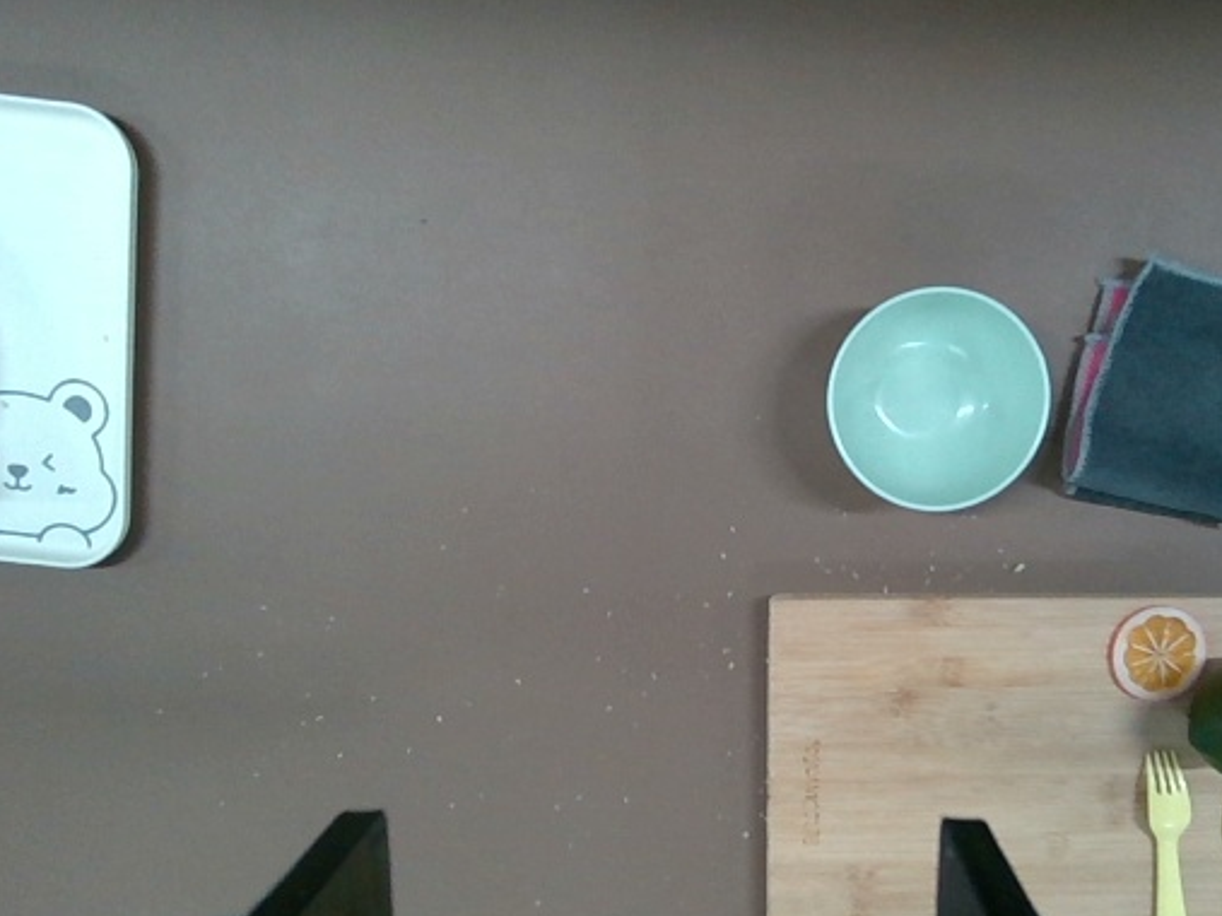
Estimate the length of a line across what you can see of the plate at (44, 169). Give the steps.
True span ≈ 26.7 cm
Edges: (46, 565), (47, 102)
Span in the image = √((47 - 46)² + (565 - 102)²) = 463 px
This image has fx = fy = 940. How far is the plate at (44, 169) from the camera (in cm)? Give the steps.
Distance from the camera = focal length × true span / span in the image = 940 × 26.7 / 463 = 54.2 cm
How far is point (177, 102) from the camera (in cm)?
52.7
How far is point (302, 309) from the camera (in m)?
0.543
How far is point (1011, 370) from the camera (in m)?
0.508
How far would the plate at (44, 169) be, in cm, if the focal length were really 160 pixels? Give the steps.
Distance from the camera = focal length × true span / span in the image = 160 × 26.7 / 463 = 9.2 cm
